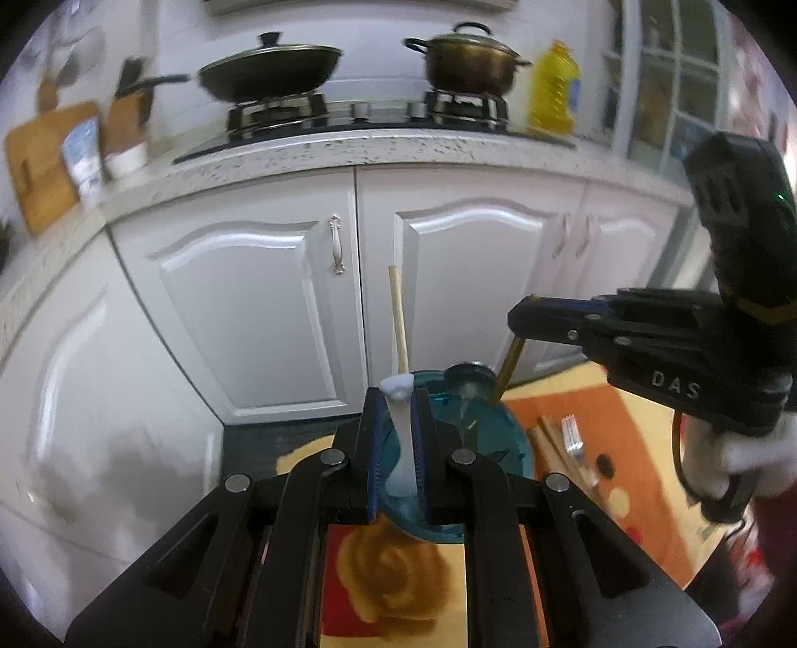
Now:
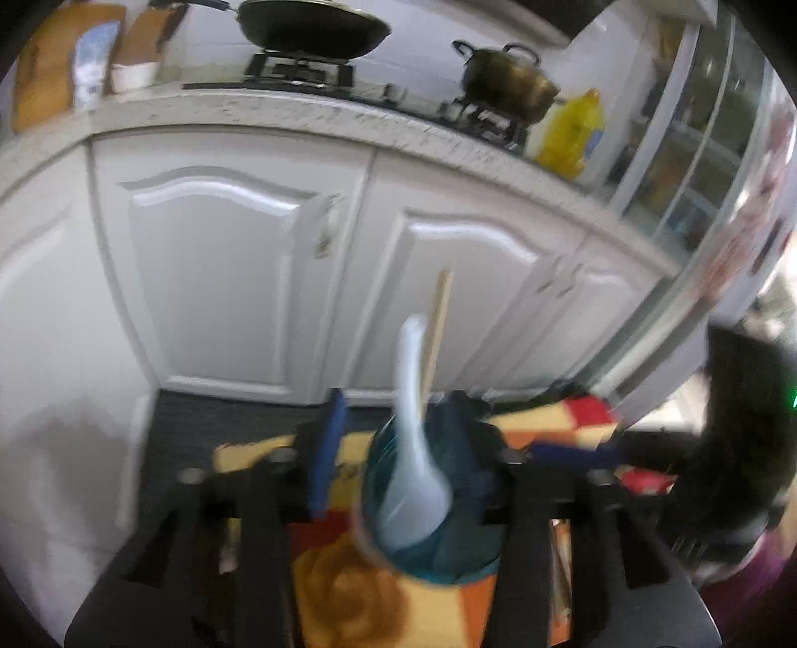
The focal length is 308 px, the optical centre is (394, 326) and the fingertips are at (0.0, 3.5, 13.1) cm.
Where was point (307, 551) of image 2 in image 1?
[353, 531]
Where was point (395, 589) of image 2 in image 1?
[436, 559]
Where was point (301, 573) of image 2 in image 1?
[348, 552]
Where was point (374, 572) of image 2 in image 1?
[416, 545]
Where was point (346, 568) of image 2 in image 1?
[389, 544]
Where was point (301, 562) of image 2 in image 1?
[348, 541]
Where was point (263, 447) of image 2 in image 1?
[309, 450]
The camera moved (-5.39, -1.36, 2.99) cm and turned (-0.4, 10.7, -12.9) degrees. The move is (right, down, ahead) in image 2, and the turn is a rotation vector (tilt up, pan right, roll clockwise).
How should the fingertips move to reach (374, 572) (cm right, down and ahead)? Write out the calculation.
Same point in image 1: (416, 545)
Lens distortion: large, but it has little effect on this depth
Without the rotation = (416, 545) rotated by (0.4, -10.7, 12.9) degrees = (309, 539)
Shift in x = 309 − 374 = -65 px
Pixels from centre = 309 − 394 = -85 px
Depth = (focal length × move right − pixels from centre × move ahead) ÷ shift = (308 × (-5.39) − (-85) × 2.99) ÷ (-65) = (-1660.12 − (-254.15)) ÷ (-65) = -1405.97 ÷ (-65) = 21.6 cm
Right of the camera ≈ -1.8 cm
Down from the camera ≈ 22.8 cm
Offset = (right, down, depth) − fingertips = (-1.8, 22.8, 21.6) − (0.0, 3.5, 13.1) = (-1.8, 19.3, 8.5) cm
If I closed now, would that point be between the fingertips? no
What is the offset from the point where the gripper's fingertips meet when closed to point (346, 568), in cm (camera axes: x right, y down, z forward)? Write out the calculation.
Same point in image 1: (389, 544)
Lens distortion: large, but it has little effect on this depth
Without the rotation = (389, 544) rotated by (0.4, -10.7, 12.9) degrees = (281, 535)
Shift in x = 281 − 346 = -65 px
Pixels from centre = 281 − 394 = -113 px
Depth = (focal length × move right − pixels from centre × move ahead) ÷ shift = (308 × (-5.39) − (-113) × 2.99) ÷ (-65) = (-1660.12 − (-337.87)) ÷ (-65) = -1322.25 ÷ (-65) = 20.3 cm
Right of the camera ≈ -4.1 cm
Down from the camera ≈ 21.0 cm
Offset = (right, down, depth) − fingertips = (-4.1, 21.0, 20.3) − (0.0, 3.5, 13.1) = (-4.1, 17.5, 7.2) cm
If I closed now, would that point be between the fingertips? no
